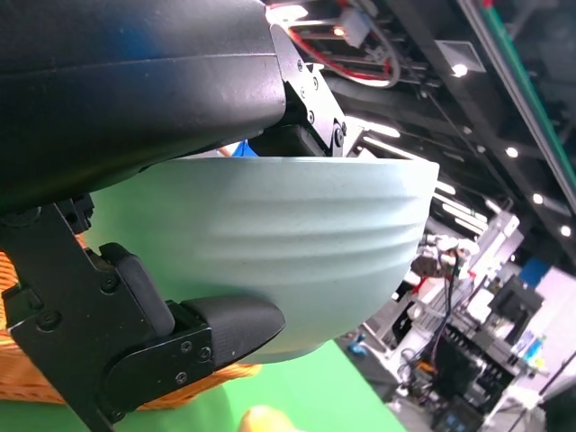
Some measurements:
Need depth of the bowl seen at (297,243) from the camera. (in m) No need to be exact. 0.10 meters
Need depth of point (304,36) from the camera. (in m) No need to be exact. 4.29 meters
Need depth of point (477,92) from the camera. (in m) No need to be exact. 3.47 meters
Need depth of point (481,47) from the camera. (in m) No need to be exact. 2.96 meters
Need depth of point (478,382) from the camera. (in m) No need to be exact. 2.44 meters
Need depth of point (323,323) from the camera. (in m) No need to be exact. 0.12 meters
